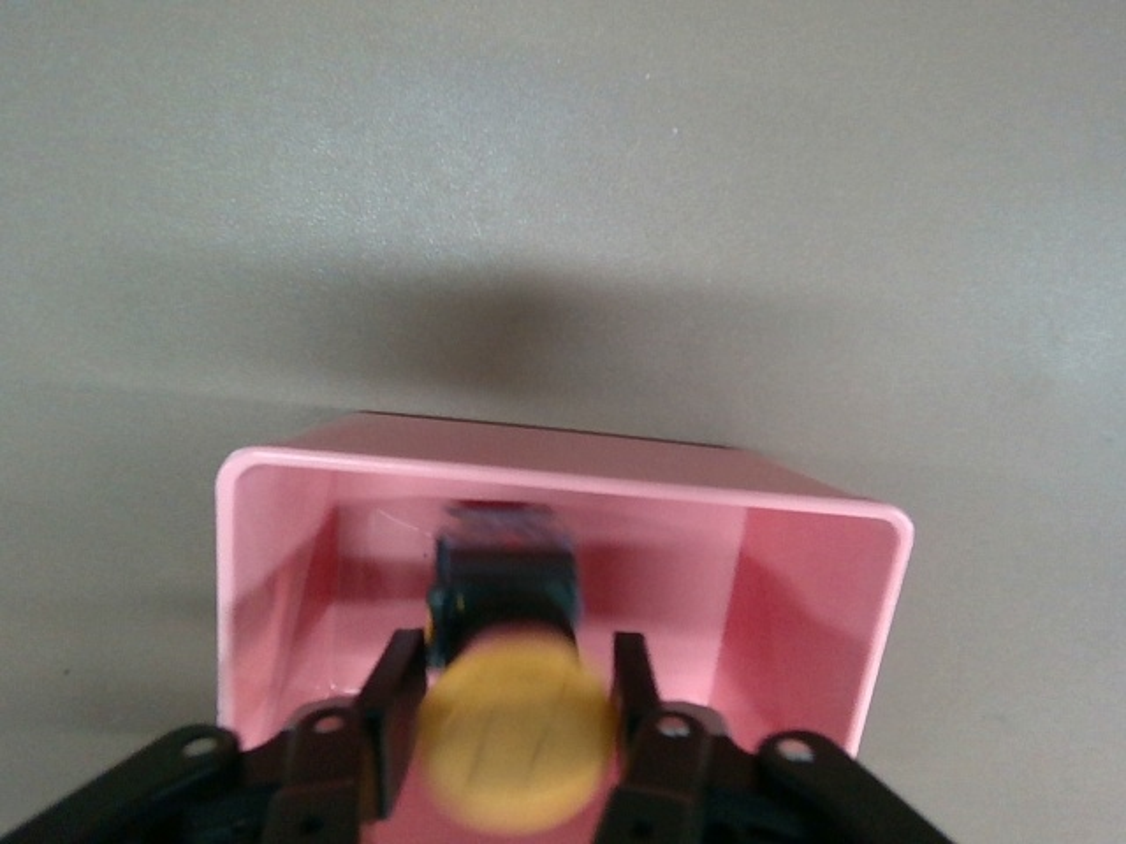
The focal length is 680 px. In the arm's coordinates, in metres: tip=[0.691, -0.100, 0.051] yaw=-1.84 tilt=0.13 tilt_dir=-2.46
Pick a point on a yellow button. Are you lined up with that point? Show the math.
Yellow button: pixel (514, 751)
Going straight down, the gripper lands at: (522, 672)
Gap right in the image ~ -0.003 m
Gap up in the image ~ 0.004 m
Image right, in the arm's axes = (cos(yaw), sin(yaw)) = (cos(-1.84), sin(-1.84)) = (-0.266, -0.964)
Image up, in the arm's axes = (-sin(yaw), cos(yaw)) = (0.964, -0.266)
Move = gap right * image right + gap up * image up = -0.003 * (-0.266, -0.964) + 0.004 * (0.964, -0.266) = (0.005, 0.002) m
New position = tip + move = (0.691, -0.100) + (0.005, 0.002) = (0.696, -0.098) m
Length of the move = sqrt(0.005**2 + 0.002**2) = 0.005 m
Lined up (within 0.02 m)? 0.005 < 0.02, so yes
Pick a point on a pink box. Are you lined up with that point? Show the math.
Pink box: pixel (757, 575)
Going straight down, the gripper lands at: (522, 672)
Gap right in the image ~ 0.076 m
Gap up in the image ~ 0.002 m
Image right, in the arm's axes = (cos(yaw), sin(yaw)) = (cos(-1.84), sin(-1.84)) = (-0.266, -0.964)
Image up, in the arm's axes = (-sin(yaw), cos(yaw)) = (0.964, -0.266)
Move = gap right * image right + gap up * image up = 0.076 * (-0.266, -0.964) + 0.002 * (0.964, -0.266) = (-0.018, -0.074) m
New position = tip + move = (0.691, -0.100) + (-0.018, -0.074) = (0.673, -0.174) m
Length of the move = sqrt((-0.018)**2 + (-0.074)**2) = 0.076 m
Lined up (within 0.02 m)? 0.076 >= 0.02, so no
